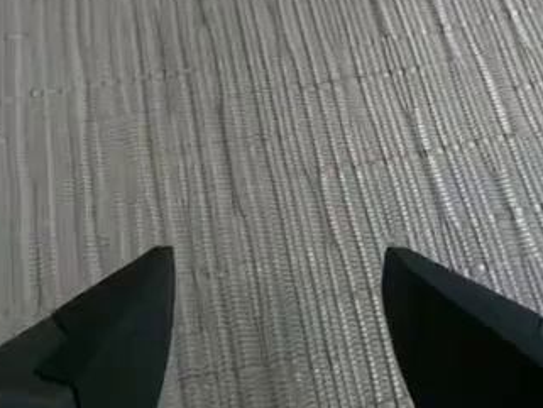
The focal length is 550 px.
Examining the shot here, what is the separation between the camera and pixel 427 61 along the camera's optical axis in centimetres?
16.2

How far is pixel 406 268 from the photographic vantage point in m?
0.097

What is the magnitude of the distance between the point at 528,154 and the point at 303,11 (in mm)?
77

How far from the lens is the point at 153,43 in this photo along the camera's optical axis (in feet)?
0.529

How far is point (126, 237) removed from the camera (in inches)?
5.52

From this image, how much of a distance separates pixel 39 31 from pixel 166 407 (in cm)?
11.5

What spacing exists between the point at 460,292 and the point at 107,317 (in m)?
0.053

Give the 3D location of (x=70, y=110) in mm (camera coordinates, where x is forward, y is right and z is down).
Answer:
(152, -57, -27)

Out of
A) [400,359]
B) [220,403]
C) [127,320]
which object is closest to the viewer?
[127,320]

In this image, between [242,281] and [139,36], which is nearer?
[242,281]

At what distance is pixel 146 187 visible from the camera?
14.5 cm

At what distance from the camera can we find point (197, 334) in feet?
0.436

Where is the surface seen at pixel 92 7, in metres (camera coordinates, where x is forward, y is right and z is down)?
(0.165, -0.056, -0.061)

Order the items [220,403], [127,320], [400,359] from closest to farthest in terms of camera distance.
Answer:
[127,320], [400,359], [220,403]

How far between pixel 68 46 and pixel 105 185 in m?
0.048

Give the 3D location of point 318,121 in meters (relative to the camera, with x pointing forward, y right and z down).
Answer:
(0.154, 0.013, -0.023)

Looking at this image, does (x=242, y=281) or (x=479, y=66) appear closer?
(x=242, y=281)

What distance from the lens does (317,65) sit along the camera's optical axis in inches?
6.30

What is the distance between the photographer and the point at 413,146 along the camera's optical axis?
0.498ft

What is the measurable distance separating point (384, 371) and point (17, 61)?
0.133m

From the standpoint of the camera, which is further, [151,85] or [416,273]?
[151,85]

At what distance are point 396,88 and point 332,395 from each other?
0.085 m

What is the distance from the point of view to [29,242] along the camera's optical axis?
13.9 centimetres
